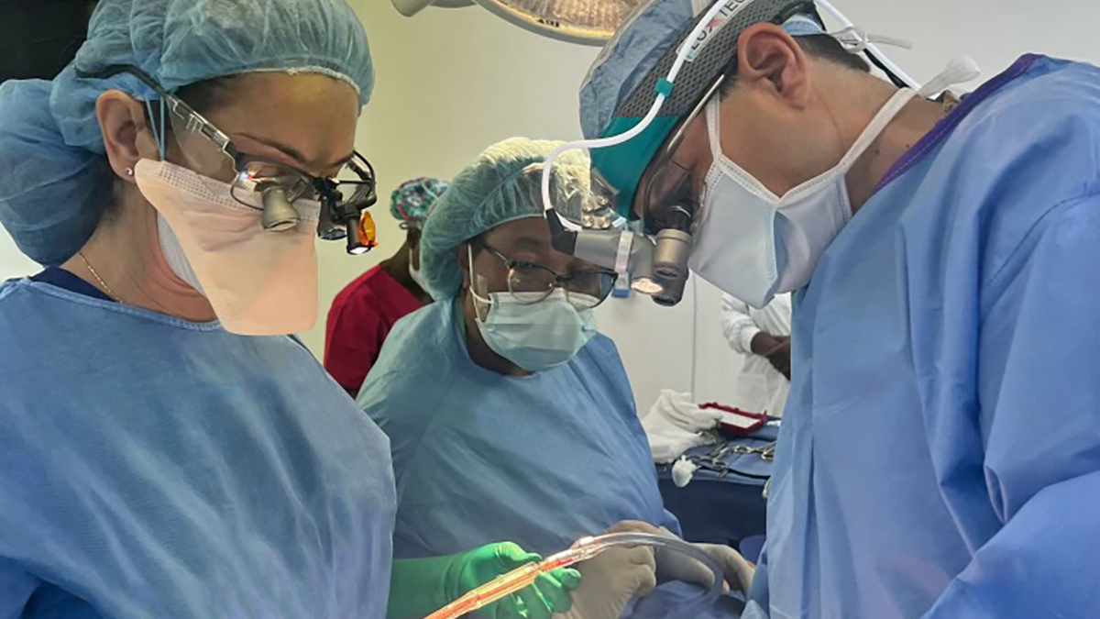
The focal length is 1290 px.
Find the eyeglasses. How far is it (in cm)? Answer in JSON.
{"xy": [265, 173], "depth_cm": 86.5}
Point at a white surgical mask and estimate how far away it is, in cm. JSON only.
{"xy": [770, 222], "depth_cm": 80.7}
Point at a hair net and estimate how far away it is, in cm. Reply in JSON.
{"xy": [497, 202], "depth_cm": 121.8}
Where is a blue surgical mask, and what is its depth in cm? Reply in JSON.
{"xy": [533, 327], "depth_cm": 119.9}
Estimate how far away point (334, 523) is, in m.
0.937
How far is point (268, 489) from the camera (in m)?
0.896
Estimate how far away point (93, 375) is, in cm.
82.9
